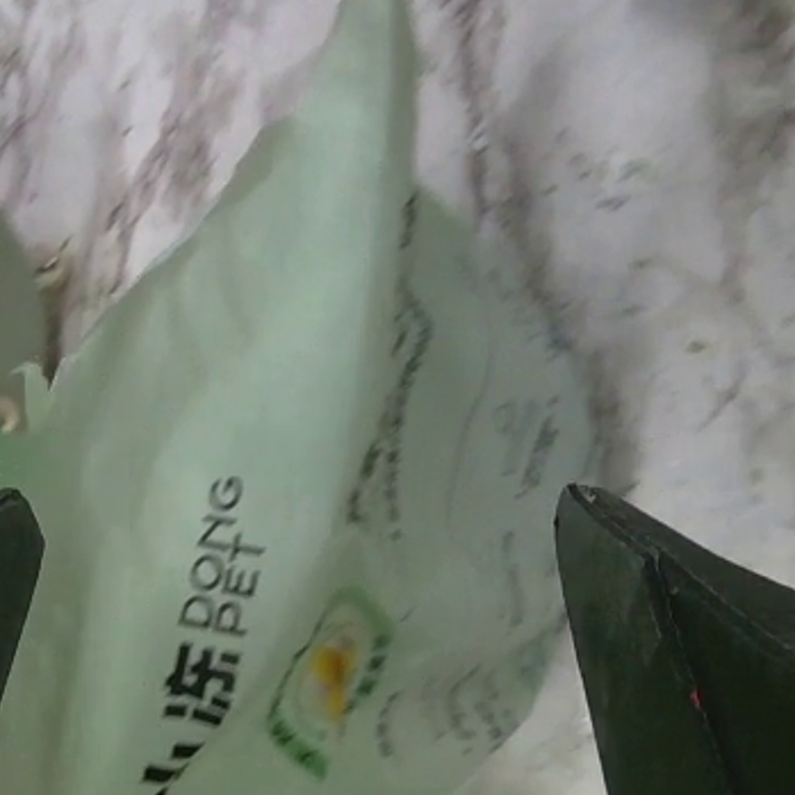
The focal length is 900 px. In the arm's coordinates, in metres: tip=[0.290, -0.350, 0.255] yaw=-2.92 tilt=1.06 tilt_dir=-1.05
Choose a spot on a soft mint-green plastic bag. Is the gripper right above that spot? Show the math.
Soft mint-green plastic bag: pixel (292, 470)
Spot straight below the gripper: (528, 502)
Gap right in the picture: about -0.024 m
Gap up in the picture: about 0.008 m
Picture right, in the arm's axes = (cos(yaw), sin(yaw)) = (cos(-2.92), sin(-2.92)) = (-0.976, -0.220)
Picture up, in the arm's axes = (-sin(yaw), cos(yaw)) = (0.220, -0.976)
Move = gap right * picture right + gap up * picture up = -0.024 * (-0.976, -0.220) + 0.008 * (0.220, -0.976) = (0.025, -0.003) m
New position = tip + move = (0.290, -0.350) + (0.025, -0.003) = (0.315, -0.353) m
Length of the move = sqrt(0.025^2 + (-0.003)^2) = 0.025 m
Lined up (within 0.02 m)? 0.025 >= 0.02, so no
